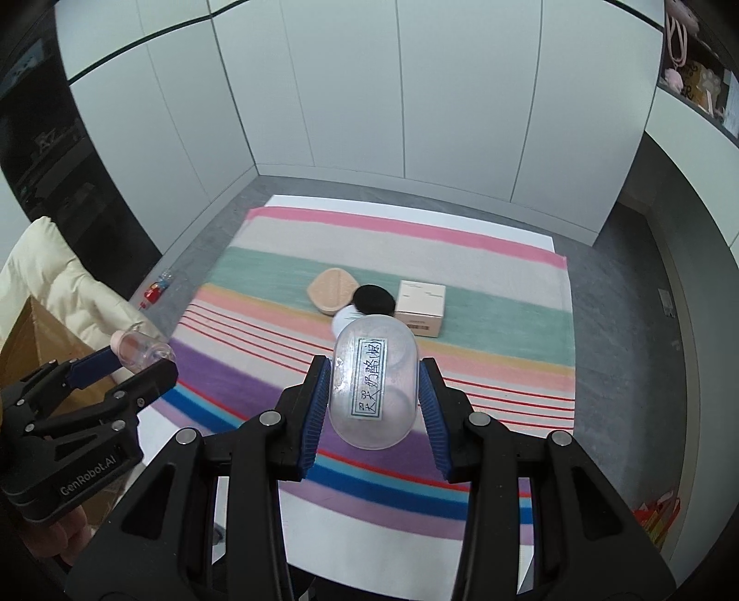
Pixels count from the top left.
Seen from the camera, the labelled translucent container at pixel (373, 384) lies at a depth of 4.2 in.
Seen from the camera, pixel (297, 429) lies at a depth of 2.9 in.
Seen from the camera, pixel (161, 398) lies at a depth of 12.1 in.
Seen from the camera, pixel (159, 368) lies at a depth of 5.0 in.
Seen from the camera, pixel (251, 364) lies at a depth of 13.1 in.
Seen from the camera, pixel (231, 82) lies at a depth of 40.3 in.
